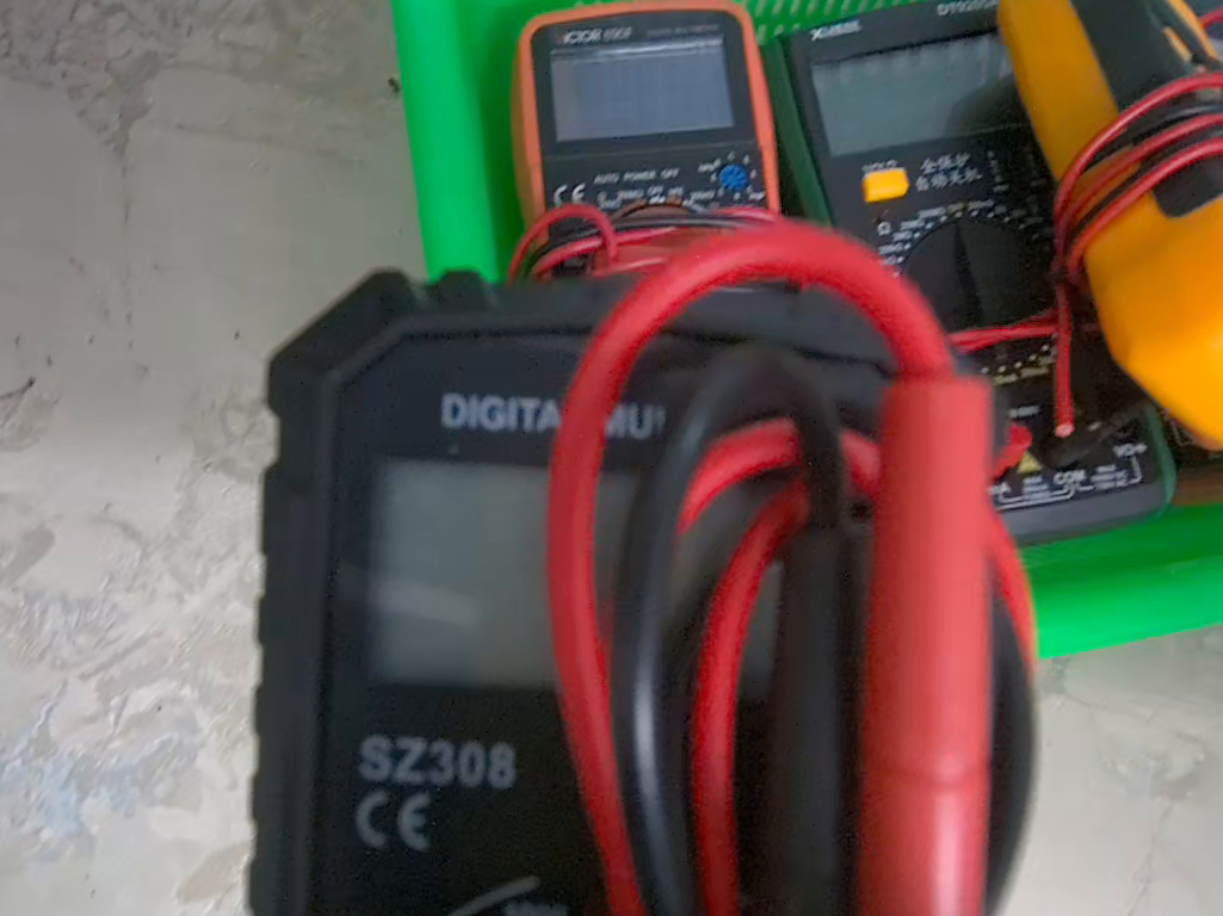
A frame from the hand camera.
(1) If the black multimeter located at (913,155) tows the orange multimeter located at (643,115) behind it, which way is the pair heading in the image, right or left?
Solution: right
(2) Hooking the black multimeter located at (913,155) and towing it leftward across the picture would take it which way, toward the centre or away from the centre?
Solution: toward the centre
